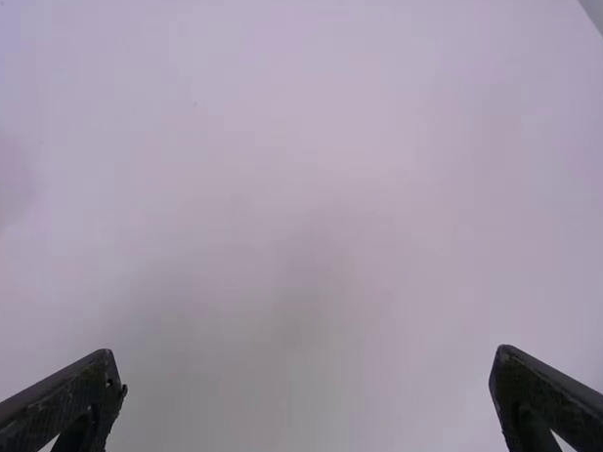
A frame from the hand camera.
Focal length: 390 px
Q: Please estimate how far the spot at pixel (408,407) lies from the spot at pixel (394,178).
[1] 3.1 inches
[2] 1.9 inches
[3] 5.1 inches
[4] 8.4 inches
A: 3
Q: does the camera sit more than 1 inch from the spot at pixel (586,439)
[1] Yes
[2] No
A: 1
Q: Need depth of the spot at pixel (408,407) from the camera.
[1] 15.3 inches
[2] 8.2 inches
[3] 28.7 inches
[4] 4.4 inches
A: 2
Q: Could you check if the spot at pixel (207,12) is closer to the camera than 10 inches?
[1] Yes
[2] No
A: 1
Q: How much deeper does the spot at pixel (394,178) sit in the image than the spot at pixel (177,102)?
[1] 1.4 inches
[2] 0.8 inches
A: 1
